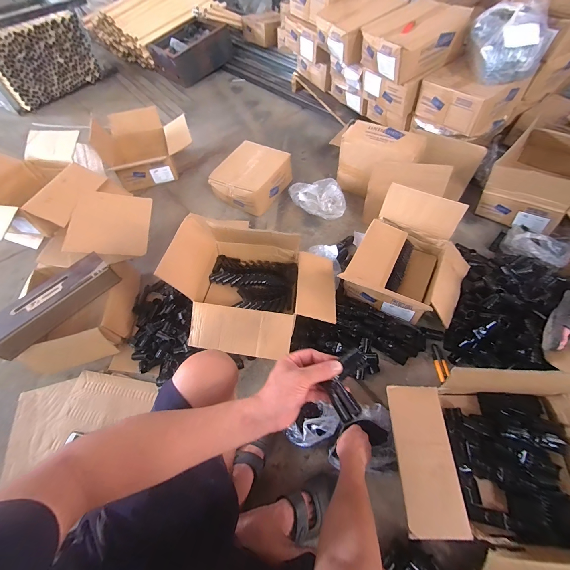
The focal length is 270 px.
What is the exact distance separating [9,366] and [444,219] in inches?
63.59

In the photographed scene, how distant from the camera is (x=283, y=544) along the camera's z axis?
1.779 feet

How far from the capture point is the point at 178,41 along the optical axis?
2.062 metres

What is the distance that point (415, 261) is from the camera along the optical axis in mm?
1017

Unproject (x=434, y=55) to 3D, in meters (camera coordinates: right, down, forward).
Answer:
(0.598, -0.921, 1.084)

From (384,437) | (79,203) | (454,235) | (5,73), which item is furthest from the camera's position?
(5,73)

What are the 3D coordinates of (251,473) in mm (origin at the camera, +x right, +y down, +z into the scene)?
(-86, 493, 705)

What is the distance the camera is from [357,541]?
417mm

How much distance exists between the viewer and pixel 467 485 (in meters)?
0.681

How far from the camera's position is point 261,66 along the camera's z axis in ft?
6.827

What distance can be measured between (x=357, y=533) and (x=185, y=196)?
4.601 ft

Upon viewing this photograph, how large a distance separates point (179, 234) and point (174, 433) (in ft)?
2.014

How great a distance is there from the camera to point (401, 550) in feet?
2.095

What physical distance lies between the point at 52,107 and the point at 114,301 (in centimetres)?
206.1

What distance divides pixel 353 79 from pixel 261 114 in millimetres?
665

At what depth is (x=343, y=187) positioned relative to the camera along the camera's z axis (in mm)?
1276

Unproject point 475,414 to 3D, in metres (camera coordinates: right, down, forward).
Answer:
(0.524, 0.356, 0.744)

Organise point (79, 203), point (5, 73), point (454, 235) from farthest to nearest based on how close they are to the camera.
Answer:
point (5, 73) → point (454, 235) → point (79, 203)

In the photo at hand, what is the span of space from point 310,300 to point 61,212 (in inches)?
40.25

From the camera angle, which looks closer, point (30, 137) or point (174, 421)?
point (174, 421)

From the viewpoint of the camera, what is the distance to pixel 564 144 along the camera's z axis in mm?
1130

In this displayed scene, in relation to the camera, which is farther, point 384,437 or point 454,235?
point 454,235
